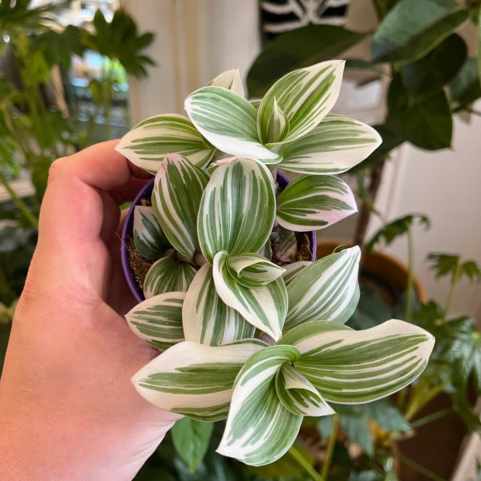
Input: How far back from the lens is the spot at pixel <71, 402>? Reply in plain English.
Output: 0.186 m, roughly.
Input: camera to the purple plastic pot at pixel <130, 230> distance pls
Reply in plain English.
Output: About 0.194 m.
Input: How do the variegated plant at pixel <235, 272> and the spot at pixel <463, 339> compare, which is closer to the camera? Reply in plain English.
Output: The variegated plant at pixel <235, 272> is nearer.
